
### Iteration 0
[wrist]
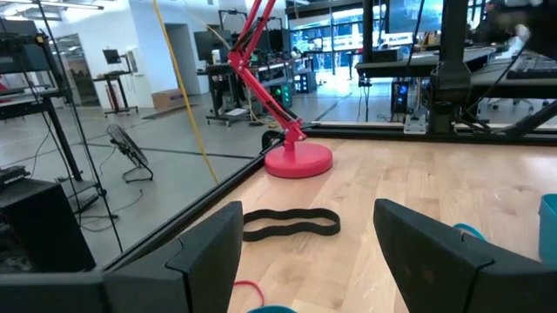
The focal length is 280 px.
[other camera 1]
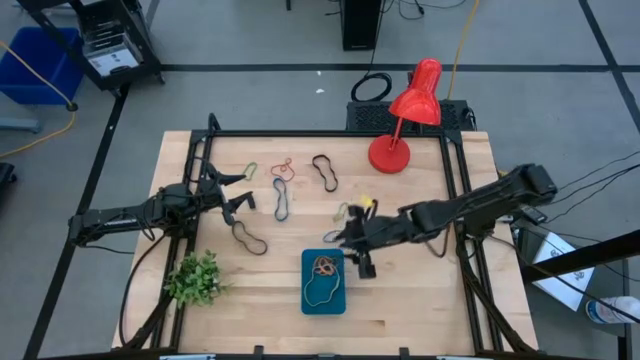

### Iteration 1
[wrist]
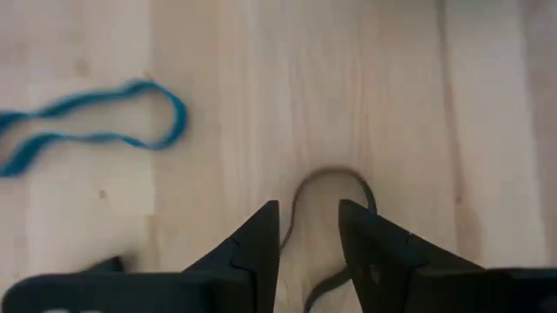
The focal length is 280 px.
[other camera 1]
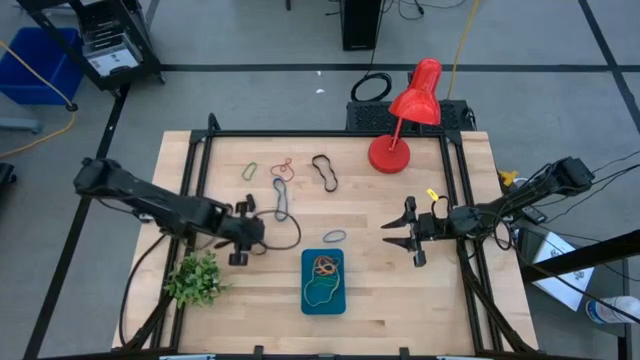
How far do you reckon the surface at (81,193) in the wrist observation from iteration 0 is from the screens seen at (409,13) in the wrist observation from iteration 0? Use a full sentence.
The distance separating the surface at (81,193) in the wrist observation from iteration 0 and the screens seen at (409,13) in the wrist observation from iteration 0 is roughly 267.8 cm.
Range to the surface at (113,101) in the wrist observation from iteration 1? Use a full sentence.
The camera sees the surface at (113,101) in the wrist observation from iteration 1 at a depth of 19.0 cm.

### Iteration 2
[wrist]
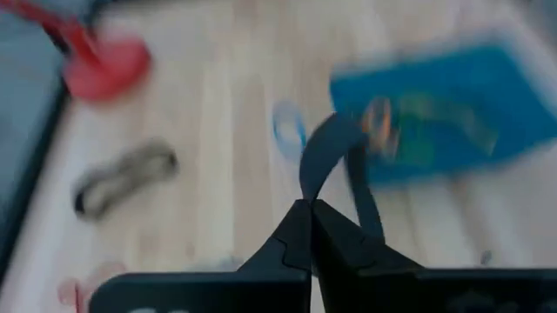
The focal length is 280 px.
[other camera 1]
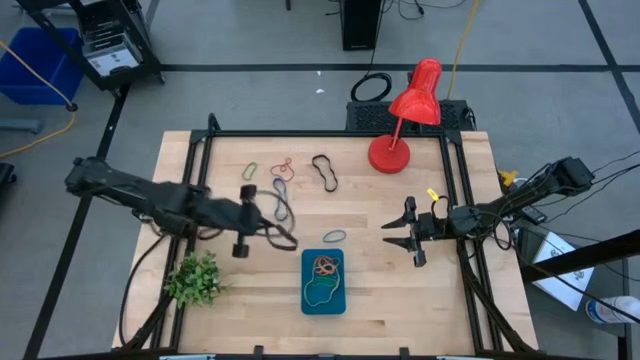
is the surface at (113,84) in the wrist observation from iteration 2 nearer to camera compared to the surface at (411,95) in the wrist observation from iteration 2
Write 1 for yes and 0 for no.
0
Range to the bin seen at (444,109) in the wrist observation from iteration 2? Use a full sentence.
The bin seen at (444,109) in the wrist observation from iteration 2 appears at a camera distance of 32.6 cm.
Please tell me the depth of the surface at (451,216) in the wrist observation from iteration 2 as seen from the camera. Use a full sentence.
The distance between the lens and the surface at (451,216) in the wrist observation from iteration 2 is 28.2 cm.
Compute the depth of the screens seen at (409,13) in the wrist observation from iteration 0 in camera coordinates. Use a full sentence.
The picture puts the screens seen at (409,13) in the wrist observation from iteration 0 at a depth of 115.8 cm.
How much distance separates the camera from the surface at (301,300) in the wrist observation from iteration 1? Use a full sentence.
The distance between the camera and the surface at (301,300) in the wrist observation from iteration 1 comes out to 17.2 cm.
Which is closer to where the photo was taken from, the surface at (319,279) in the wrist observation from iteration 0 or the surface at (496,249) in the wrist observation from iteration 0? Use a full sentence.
Of the surface at (319,279) in the wrist observation from iteration 0 and the surface at (496,249) in the wrist observation from iteration 0, the shallower in depth is the surface at (496,249) in the wrist observation from iteration 0.
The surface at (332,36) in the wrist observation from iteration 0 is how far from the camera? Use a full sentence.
The scene depth at the surface at (332,36) in the wrist observation from iteration 0 is 443.9 cm.
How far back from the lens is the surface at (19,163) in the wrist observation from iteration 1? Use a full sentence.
From where the picture was taken, the surface at (19,163) in the wrist observation from iteration 1 is about 19.4 cm away.
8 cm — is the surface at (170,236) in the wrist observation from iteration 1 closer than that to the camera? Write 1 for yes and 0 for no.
0
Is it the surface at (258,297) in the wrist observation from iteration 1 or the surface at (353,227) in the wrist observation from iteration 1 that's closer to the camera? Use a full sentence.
For the surface at (258,297) in the wrist observation from iteration 1 versus the surface at (353,227) in the wrist observation from iteration 1, closer to the camera is the surface at (258,297) in the wrist observation from iteration 1.
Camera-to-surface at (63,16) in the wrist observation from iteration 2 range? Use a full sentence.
In camera coordinates, the surface at (63,16) in the wrist observation from iteration 2 has a depth of 42.0 cm.
